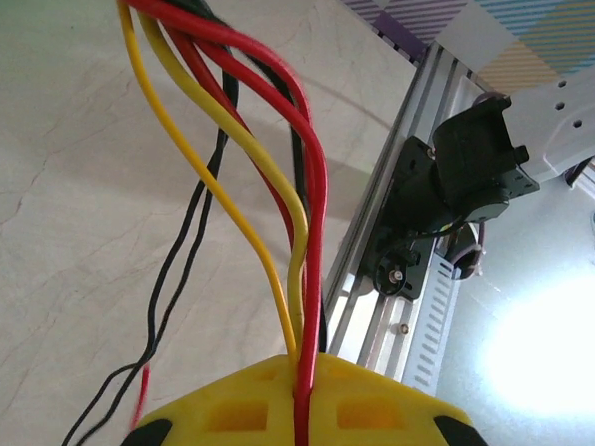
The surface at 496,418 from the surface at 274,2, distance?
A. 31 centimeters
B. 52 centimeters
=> B
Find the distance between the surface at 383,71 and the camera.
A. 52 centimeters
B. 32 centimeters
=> A
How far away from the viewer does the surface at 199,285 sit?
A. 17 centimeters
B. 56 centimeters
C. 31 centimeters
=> C
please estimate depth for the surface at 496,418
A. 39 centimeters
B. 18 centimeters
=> A
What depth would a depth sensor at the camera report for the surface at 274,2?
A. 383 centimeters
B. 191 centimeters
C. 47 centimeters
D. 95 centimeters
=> C
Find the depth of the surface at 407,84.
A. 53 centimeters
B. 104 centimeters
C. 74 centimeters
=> A
